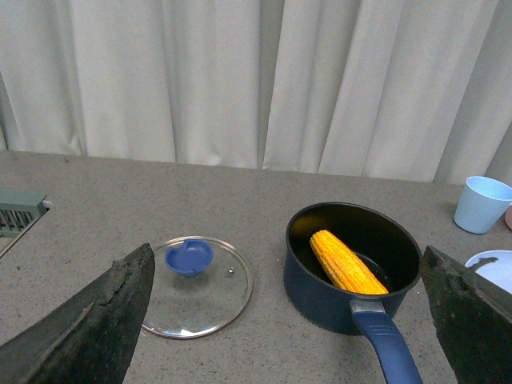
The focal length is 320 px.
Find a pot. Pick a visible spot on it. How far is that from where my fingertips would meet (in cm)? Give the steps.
Where the fingertips would meet: at (288, 255), depth ≈ 10.2 cm
Pot: at (376, 238), depth ≈ 46.3 cm
Forward = object depth − fingertip depth = 46.3 − 10.2 = 36.1 cm
Right of the fingertips ≈ 16.5 cm
Down from the fingertips ≈ 4.1 cm
Straight-line distance = √(forward² + right² + down²) = √(36.1² + 16.5² + 4.1²) = 39.9 cm
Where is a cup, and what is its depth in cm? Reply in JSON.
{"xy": [486, 198], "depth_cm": 53.4}
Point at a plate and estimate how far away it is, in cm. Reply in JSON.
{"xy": [494, 268], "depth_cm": 48.9}
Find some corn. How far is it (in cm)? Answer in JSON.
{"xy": [346, 270], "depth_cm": 39.6}
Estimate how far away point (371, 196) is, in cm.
66.6
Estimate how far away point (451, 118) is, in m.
0.65
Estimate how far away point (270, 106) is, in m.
0.65
